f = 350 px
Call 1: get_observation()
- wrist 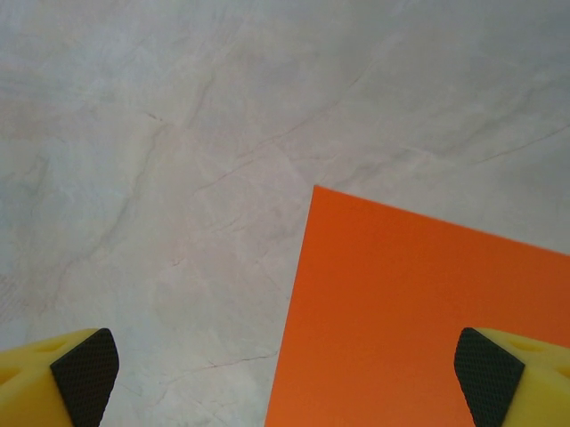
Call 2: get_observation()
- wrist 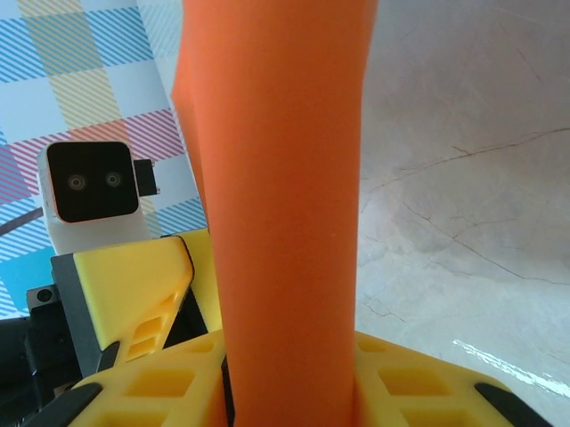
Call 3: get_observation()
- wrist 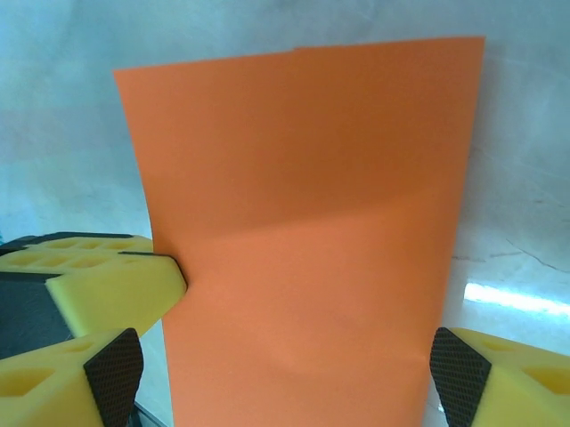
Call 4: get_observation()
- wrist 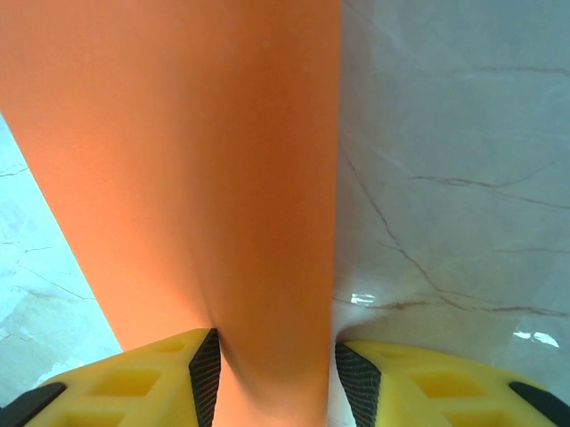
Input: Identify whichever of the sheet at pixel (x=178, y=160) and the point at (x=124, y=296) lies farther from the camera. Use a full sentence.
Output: Ranking the sheet at pixel (x=178, y=160) and the point at (x=124, y=296) by depth, the farther comes out as the point at (x=124, y=296).
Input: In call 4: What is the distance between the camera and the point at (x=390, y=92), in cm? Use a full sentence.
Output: The distance from the camera to the point at (x=390, y=92) is 4.6 centimetres.
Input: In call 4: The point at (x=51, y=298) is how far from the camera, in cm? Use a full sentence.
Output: The distance from the camera to the point at (x=51, y=298) is 12.9 centimetres.
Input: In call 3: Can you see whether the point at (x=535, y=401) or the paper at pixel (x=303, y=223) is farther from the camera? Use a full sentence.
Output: Of the point at (x=535, y=401) and the paper at pixel (x=303, y=223), the more distant from the viewpoint is the paper at pixel (x=303, y=223).
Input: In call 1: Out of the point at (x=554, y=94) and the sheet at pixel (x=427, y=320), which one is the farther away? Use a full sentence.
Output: Of the point at (x=554, y=94) and the sheet at pixel (x=427, y=320), the more distant from the viewpoint is the sheet at pixel (x=427, y=320).
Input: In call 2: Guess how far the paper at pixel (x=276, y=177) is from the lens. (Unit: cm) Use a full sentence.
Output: From the lens, the paper at pixel (x=276, y=177) is about 5.3 centimetres away.
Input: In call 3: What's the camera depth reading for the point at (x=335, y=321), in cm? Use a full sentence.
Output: The depth at the point at (x=335, y=321) is 13.0 centimetres.
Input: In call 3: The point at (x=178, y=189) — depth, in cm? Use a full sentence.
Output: The point at (x=178, y=189) has a depth from the camera of 12.0 centimetres.
